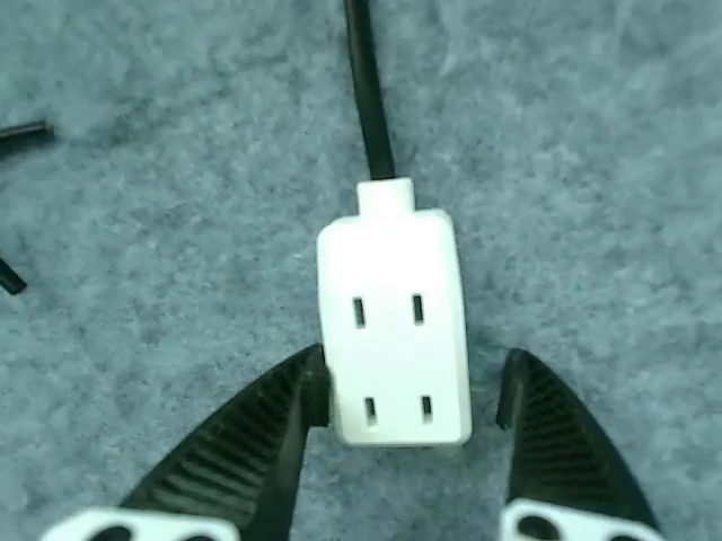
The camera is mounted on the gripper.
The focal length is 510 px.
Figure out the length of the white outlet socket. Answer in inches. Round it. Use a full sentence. The longest measurement of the white outlet socket is around 2 inches.
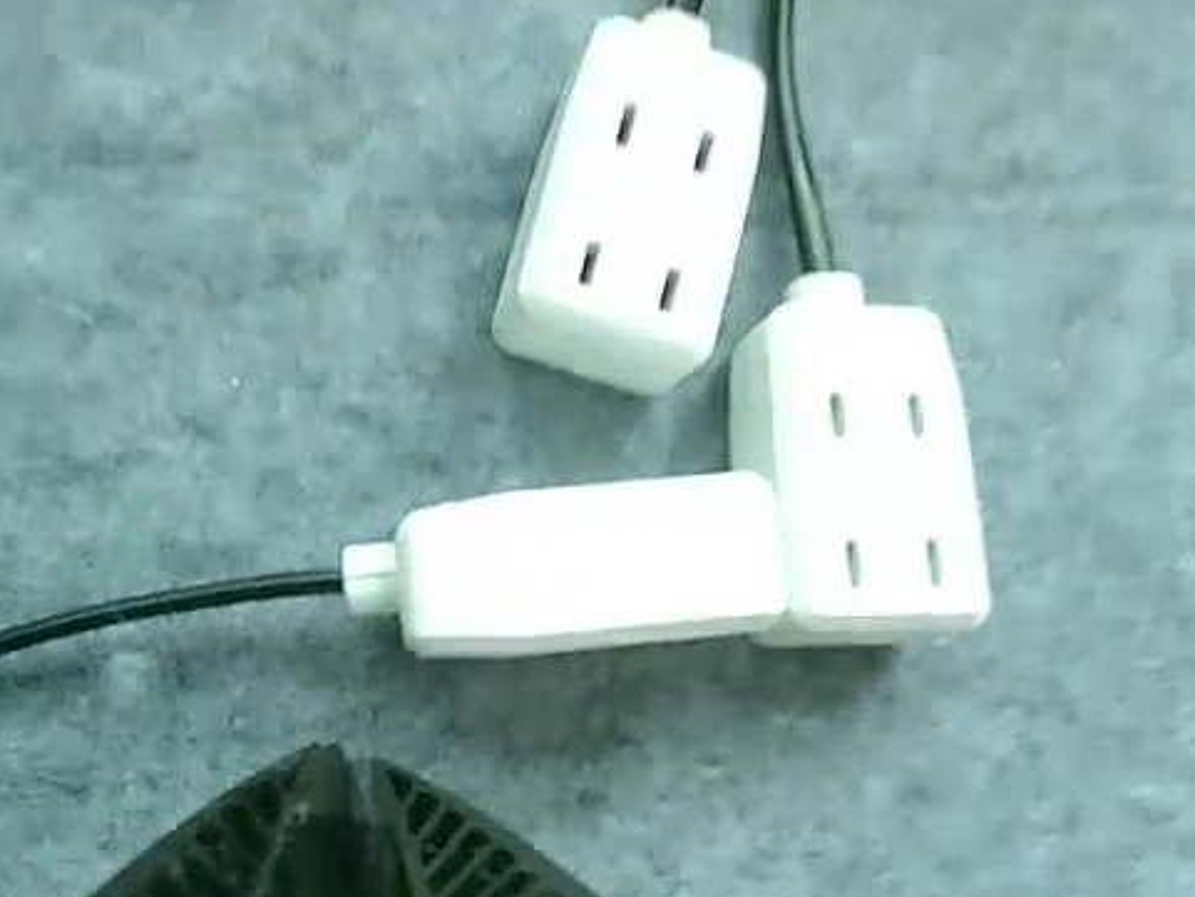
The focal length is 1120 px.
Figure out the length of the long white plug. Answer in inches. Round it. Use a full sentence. The longest measurement of the long white plug is around 2 inches.
